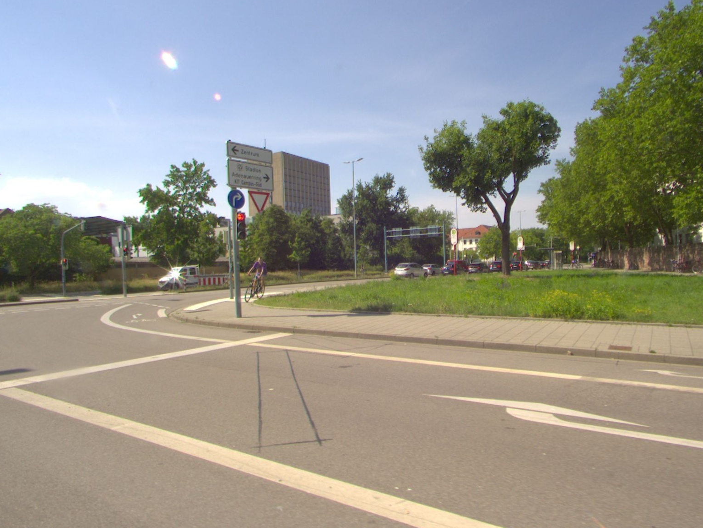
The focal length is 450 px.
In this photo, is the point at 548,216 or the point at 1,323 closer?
the point at 1,323

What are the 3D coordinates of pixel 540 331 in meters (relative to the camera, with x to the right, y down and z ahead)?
(4.09, 1.41, 9.45)

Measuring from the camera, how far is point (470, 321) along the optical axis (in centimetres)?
1117

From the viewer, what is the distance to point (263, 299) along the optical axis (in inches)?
753

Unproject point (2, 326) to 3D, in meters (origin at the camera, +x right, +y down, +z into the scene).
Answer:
(-10.56, 1.81, 14.28)

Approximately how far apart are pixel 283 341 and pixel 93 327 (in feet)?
22.2

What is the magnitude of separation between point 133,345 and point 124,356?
1451 mm

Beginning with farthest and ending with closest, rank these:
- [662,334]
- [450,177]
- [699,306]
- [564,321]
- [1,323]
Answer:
1. [450,177]
2. [1,323]
3. [699,306]
4. [564,321]
5. [662,334]

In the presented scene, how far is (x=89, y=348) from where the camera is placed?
32.0ft

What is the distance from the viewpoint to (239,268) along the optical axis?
252ft

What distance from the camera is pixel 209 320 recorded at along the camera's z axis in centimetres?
1375

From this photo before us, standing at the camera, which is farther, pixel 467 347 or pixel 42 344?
pixel 42 344

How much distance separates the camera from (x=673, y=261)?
37391mm

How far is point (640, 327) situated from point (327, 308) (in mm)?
8942

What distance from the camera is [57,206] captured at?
47.7 meters

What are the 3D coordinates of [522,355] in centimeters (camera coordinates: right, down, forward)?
(306, 158, 784)

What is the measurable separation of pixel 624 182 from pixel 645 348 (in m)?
33.9

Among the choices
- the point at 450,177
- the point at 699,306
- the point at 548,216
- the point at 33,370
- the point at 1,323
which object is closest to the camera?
the point at 33,370

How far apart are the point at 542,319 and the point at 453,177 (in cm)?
1807

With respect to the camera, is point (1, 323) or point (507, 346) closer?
point (507, 346)

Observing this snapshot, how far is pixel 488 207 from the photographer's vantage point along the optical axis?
2802 cm

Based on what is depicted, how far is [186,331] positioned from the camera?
12249mm

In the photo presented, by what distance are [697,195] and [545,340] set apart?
28158mm
